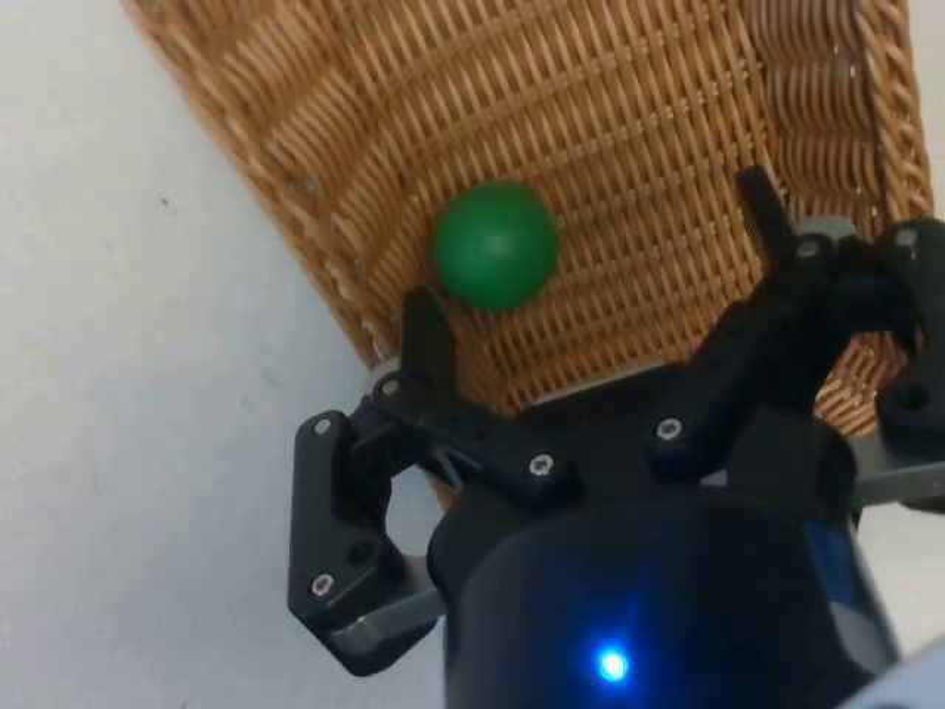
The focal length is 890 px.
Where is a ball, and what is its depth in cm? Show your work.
Position in the image: (495, 245)
Edges: (493, 182), (493, 312)
Size in the image = 312 - 182 = 130 px
True size ≈ 4.6 cm
Depth = focal length * true size / size in the image = 890 * 4.6 / 130 = 31.5 cm
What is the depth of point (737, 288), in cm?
36.3
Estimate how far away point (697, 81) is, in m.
0.315
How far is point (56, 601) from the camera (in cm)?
45.1
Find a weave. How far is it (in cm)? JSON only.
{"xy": [650, 133], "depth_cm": 32.1}
